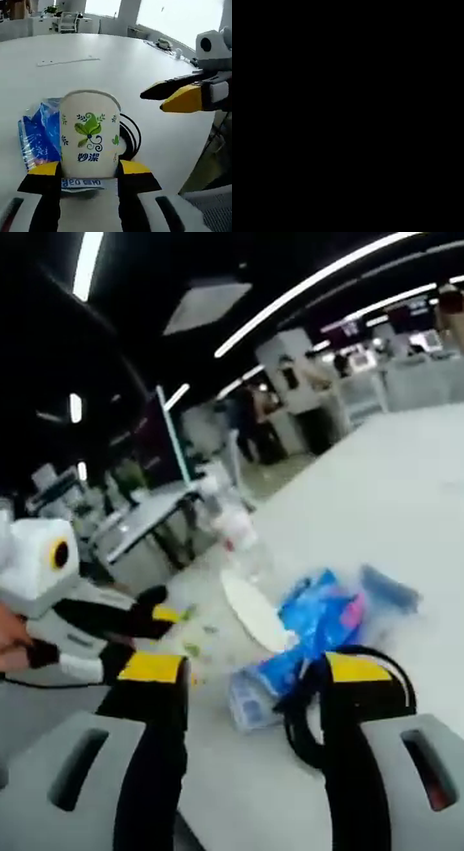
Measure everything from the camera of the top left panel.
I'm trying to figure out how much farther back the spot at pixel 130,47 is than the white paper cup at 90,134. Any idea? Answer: It's 82 cm deeper.
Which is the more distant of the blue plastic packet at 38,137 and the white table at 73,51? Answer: That would be the white table.
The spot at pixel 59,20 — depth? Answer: Estimated at 232 cm.
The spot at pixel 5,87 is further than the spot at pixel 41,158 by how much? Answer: About 10 cm.
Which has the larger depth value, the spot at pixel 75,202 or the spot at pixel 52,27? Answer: Probably the spot at pixel 52,27.
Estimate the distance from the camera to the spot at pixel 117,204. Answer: About 18 cm from the camera.
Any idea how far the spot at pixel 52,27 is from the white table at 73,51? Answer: approx 299 cm
